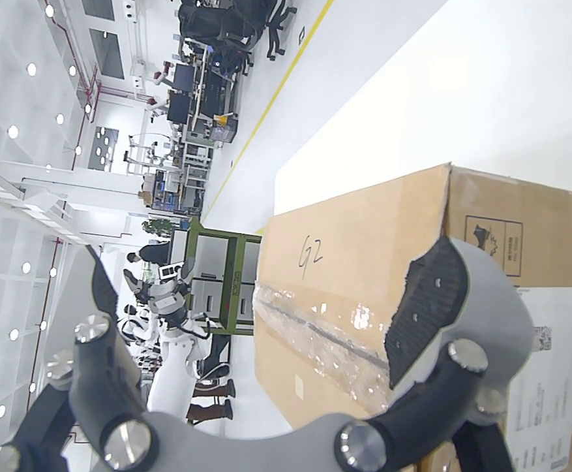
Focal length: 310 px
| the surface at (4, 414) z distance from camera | 436.7 cm |
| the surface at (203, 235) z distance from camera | 189.3 cm |
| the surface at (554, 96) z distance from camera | 27.5 cm |
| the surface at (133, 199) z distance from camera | 541.8 cm |
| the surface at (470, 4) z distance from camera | 35.9 cm |
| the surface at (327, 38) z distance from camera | 240.9 cm |
